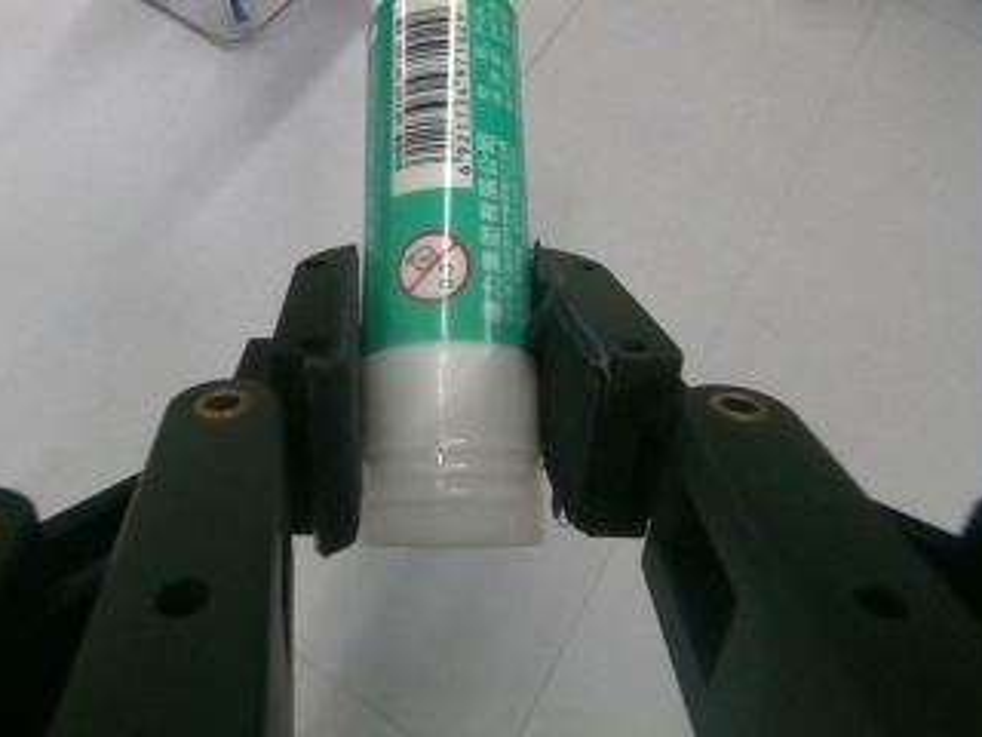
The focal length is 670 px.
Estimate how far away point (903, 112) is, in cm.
22.8
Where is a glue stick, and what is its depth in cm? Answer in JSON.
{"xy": [449, 416], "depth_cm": 7.7}
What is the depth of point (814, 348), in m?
0.19
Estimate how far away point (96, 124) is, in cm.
19.8
